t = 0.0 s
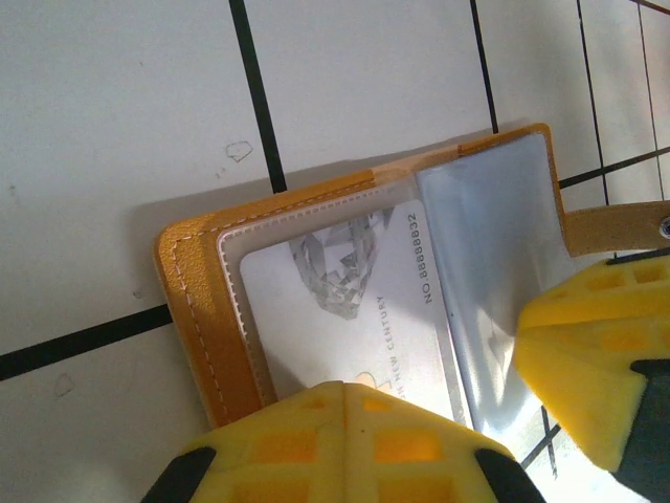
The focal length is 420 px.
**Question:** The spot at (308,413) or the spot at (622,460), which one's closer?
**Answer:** the spot at (308,413)

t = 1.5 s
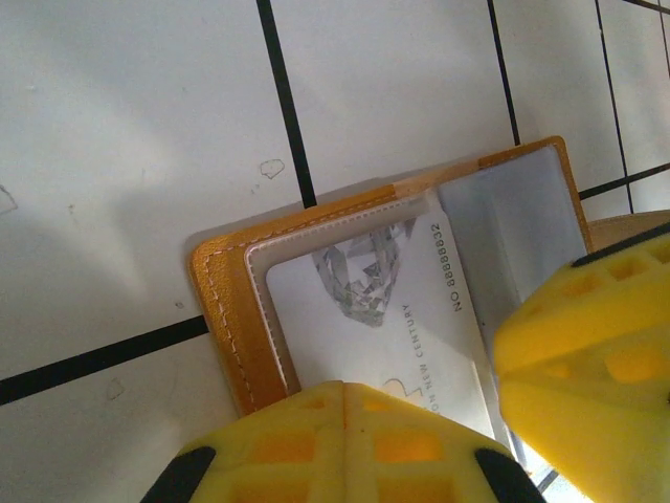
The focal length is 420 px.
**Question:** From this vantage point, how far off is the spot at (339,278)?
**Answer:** 9.8cm

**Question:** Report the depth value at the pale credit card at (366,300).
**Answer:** 10.1cm

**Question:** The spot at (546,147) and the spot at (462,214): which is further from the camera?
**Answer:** the spot at (546,147)

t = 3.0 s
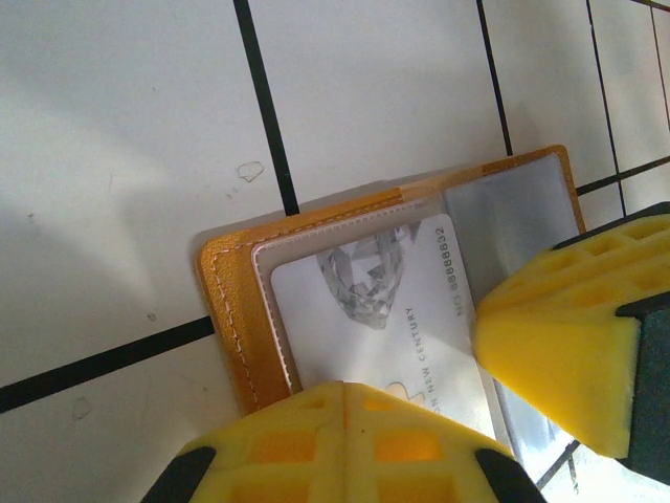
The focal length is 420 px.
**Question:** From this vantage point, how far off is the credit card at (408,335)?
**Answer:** 10.6cm

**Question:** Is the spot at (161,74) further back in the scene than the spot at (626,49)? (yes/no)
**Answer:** no

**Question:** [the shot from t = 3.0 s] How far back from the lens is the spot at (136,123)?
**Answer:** 8.0cm

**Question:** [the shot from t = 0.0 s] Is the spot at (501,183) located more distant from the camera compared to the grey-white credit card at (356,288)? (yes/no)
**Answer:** yes

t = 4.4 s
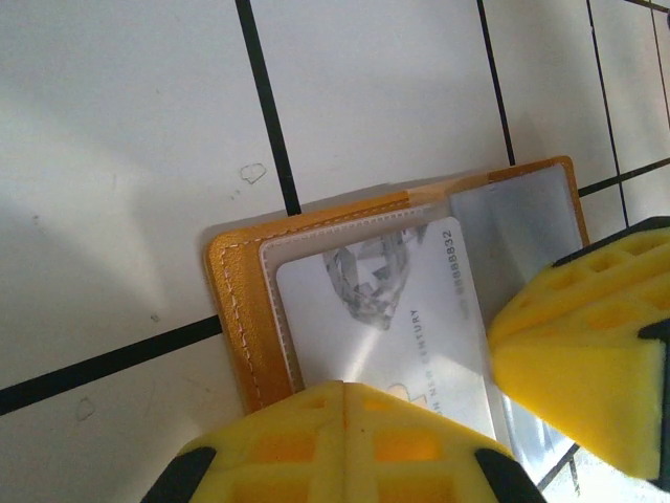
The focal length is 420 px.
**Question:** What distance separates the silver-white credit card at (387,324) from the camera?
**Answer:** 10.2cm

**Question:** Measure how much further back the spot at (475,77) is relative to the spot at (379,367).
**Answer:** 4.6cm

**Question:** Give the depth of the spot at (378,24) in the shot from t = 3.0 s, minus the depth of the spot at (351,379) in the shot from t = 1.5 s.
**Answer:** 2.2cm

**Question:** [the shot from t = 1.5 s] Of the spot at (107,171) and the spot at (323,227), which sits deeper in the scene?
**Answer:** the spot at (323,227)

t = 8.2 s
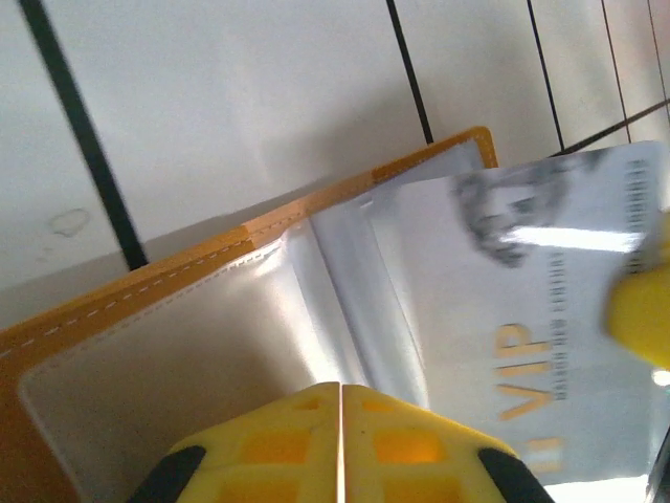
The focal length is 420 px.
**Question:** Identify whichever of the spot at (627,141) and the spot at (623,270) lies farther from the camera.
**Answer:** the spot at (627,141)

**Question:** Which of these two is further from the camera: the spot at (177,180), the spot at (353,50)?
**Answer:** the spot at (353,50)

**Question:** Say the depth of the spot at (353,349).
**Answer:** 10.7cm

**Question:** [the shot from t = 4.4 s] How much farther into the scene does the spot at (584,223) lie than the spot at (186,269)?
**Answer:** 10.0cm

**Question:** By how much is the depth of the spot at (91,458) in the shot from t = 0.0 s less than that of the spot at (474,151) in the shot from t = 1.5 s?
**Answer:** 7.0cm

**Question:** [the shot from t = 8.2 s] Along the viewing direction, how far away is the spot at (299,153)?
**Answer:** 10.6cm

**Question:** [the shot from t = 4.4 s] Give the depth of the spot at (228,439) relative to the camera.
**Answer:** 6.7cm

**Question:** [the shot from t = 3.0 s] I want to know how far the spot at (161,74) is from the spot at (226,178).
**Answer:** 2.4cm

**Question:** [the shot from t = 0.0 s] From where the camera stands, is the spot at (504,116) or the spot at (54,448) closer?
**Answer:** the spot at (54,448)

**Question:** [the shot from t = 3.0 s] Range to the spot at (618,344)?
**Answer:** 8.3cm

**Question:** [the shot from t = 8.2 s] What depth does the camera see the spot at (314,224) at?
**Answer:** 10.1cm

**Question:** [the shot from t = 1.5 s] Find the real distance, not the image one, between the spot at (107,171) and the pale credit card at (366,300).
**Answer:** 6.2cm

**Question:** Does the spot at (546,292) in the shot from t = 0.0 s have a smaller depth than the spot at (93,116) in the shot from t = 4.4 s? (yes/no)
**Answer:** no

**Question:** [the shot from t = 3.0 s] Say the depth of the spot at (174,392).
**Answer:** 8.1cm

